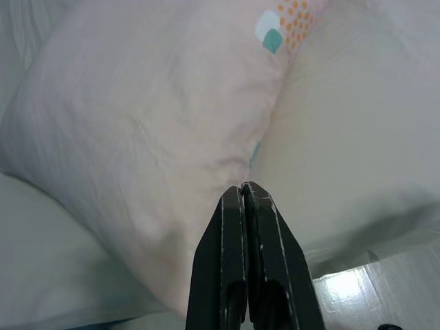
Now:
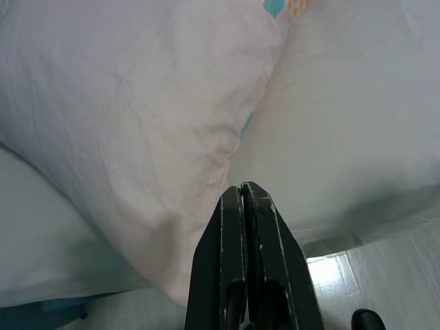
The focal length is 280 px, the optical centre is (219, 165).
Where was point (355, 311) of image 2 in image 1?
[379, 326]
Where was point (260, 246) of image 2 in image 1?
on the gripper
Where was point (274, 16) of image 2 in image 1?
[274, 52]
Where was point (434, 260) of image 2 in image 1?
out of view
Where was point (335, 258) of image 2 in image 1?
[353, 272]
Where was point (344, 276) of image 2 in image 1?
[364, 290]
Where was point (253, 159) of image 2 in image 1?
[263, 184]
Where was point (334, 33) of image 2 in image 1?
[332, 58]
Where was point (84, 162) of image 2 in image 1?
[106, 201]
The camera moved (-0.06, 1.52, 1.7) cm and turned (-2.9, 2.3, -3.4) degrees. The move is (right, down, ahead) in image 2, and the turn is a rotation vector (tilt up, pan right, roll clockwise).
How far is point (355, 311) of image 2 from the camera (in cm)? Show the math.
In image 1: (379, 326)
Lens distortion: small
Without the rotation = (379, 326) rotated by (2.9, -2.3, 3.4) degrees = (351, 313)
Parallax in x = 351 − 355 = -4 px, too small to triangulate
Depth by eye ≈ 68.6 cm
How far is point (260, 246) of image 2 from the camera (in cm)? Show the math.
In image 1: it moves with the camera, so can't triangulate
Depth by eye ≈ 7.2 cm
